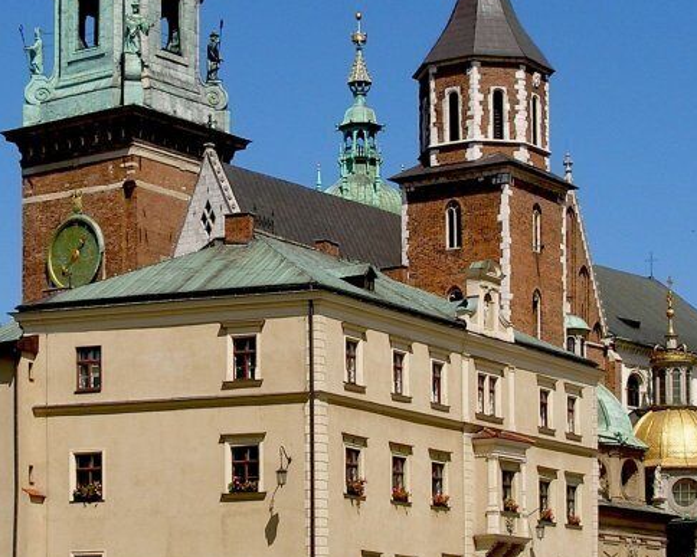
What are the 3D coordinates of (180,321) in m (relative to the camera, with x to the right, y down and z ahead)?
(-4.63, 1.19, 66.25)

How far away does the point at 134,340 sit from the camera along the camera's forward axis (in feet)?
219

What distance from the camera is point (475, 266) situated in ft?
246

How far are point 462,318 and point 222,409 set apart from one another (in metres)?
10.8

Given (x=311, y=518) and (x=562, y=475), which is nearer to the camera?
(x=311, y=518)

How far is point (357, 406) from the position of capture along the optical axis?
66384 millimetres

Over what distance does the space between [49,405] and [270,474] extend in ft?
23.9

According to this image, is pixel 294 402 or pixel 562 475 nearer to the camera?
pixel 294 402

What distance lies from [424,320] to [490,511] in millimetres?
6458

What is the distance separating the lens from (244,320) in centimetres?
6566

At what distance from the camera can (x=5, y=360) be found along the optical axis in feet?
227

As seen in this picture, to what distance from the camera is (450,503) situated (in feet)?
234

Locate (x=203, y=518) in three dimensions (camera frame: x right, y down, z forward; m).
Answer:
(-3.89, 6.46, 64.70)

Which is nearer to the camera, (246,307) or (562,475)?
(246,307)

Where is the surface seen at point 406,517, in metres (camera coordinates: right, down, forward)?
(1.68, 6.87, 69.06)

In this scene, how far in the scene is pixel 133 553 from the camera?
6552 cm

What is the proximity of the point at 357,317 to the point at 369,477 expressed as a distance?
14.6 ft

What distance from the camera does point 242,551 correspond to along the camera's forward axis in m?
64.3

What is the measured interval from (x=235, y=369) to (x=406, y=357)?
6.35 m

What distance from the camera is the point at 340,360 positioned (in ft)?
216

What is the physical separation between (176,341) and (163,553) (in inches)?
228
